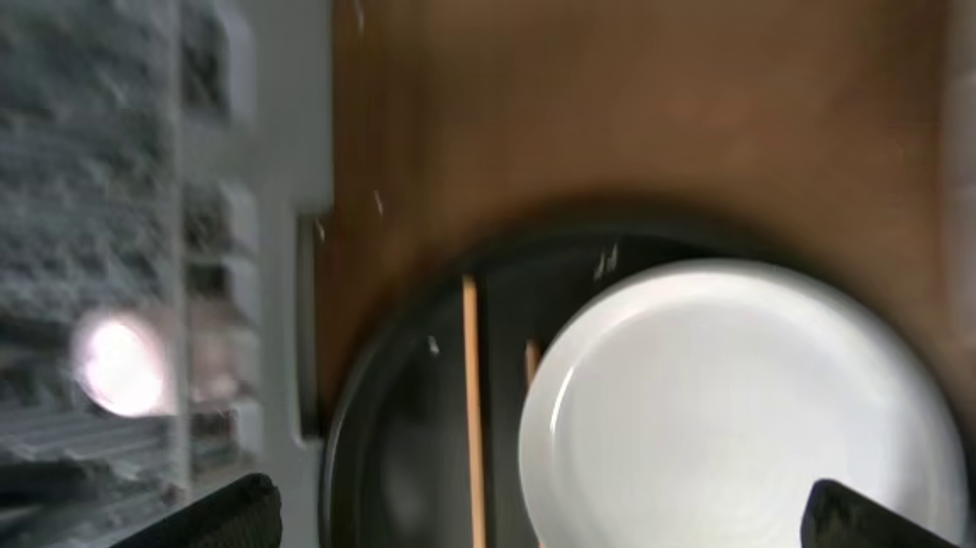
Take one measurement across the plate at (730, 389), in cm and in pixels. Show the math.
Actual size: about 19.4 cm
Edges: (519, 437), (954, 433)
Size in pixels = sqrt((954 - 519)^2 + (437 - 433)^2) = 435 px
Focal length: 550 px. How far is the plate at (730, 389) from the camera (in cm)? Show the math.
Depth = focal length * actual size / size in pixels = 550 * 19.4 / 435 = 24.5 cm
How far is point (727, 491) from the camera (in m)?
0.266
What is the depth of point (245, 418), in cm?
30.9
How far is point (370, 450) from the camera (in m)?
0.353
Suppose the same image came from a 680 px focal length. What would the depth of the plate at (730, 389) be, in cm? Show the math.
Depth = focal length * actual size / size in pixels = 680 * 19.4 / 435 = 30.3 cm
